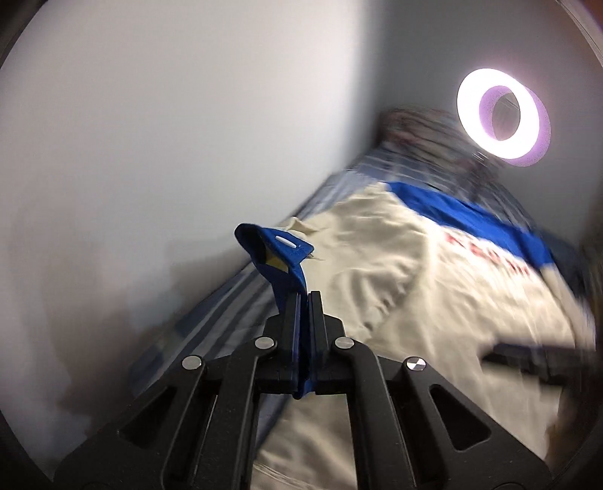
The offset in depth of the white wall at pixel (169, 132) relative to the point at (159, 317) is -5.5 centimeters.
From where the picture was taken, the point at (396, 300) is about 26.7 centimeters away.
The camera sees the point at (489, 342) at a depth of 20.6 centimeters.
